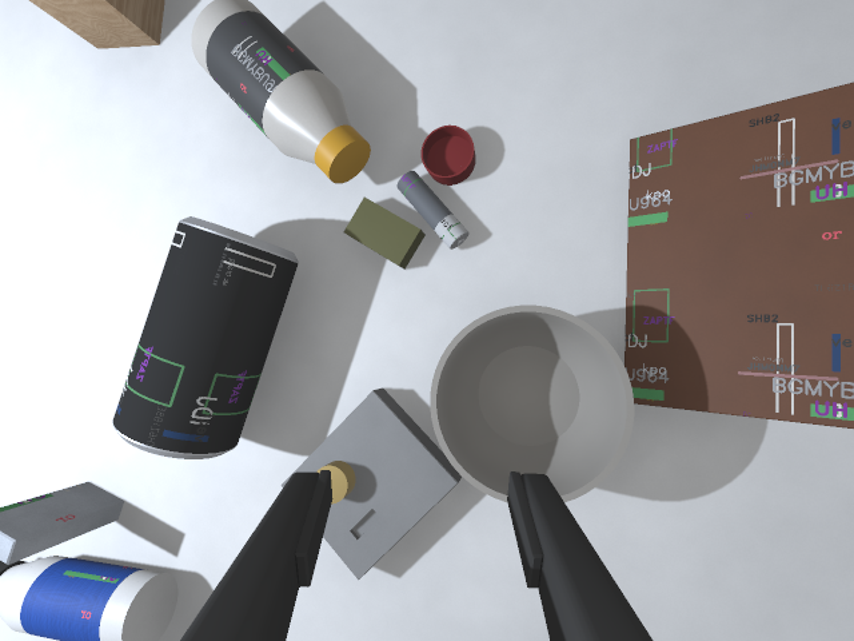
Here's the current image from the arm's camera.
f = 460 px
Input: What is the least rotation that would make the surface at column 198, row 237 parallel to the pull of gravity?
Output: 88°
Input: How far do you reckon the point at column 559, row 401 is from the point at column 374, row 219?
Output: 14.6 centimeters
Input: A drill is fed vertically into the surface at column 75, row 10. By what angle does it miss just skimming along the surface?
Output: 0°
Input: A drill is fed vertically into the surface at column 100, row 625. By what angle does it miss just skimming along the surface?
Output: 85°
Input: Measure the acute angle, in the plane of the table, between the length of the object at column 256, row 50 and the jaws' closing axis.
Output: 46°
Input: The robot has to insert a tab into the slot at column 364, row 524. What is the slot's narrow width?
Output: 0.6 centimeters
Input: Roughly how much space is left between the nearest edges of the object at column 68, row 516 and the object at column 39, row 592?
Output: 2.0 centimeters
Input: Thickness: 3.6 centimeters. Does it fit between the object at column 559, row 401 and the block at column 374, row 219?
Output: yes
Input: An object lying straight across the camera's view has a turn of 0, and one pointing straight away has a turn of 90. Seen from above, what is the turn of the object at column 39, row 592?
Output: 2°
